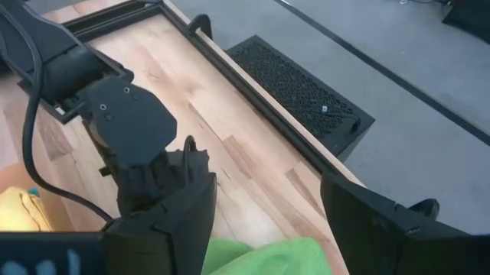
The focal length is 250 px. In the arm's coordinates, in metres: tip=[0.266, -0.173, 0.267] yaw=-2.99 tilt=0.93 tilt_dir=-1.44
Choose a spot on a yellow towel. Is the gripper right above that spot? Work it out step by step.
Yellow towel: pixel (23, 217)
Where the gripper would land: (248, 258)
Gap right in the image ≈ -0.295 m
Gap up in the image ≈ 0.043 m
Image right, in the arm's axes = (cos(yaw), sin(yaw)) = (cos(-2.99), sin(-2.99)) = (-0.989, -0.151)
Image up, in the arm's axes = (-sin(yaw), cos(yaw)) = (0.151, -0.989)
Move = gap right * image right + gap up * image up = -0.295 * (-0.989, -0.151) + 0.043 * (0.151, -0.989) = (0.298, 0.002) m
New position = tip + move = (0.266, -0.173) + (0.298, 0.002) = (0.564, -0.171) m
Length of the move = sqrt(0.298^2 + 0.002^2) = 0.298 m
Lined up (within 0.02 m)? 0.298 >= 0.02, so no
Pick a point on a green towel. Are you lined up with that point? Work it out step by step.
Green towel: pixel (293, 257)
Where the gripper would land: (248, 258)
Gap right in the image ≈ 0.060 m
Gap up in the image ≈ 0.003 m
Image right, in the arm's axes = (cos(yaw), sin(yaw)) = (cos(-2.99), sin(-2.99)) = (-0.989, -0.151)
Image up, in the arm's axes = (-sin(yaw), cos(yaw)) = (0.151, -0.989)
Move = gap right * image right + gap up * image up = 0.060 * (-0.989, -0.151) + 0.003 * (0.151, -0.989) = (-0.059, -0.012) m
New position = tip + move = (0.266, -0.173) + (-0.059, -0.012) = (0.207, -0.185) m
Length of the move = sqrt((-0.059)^2 + (-0.012)^2) = 0.060 m
Lined up (within 0.02 m)? 0.060 >= 0.02, so no
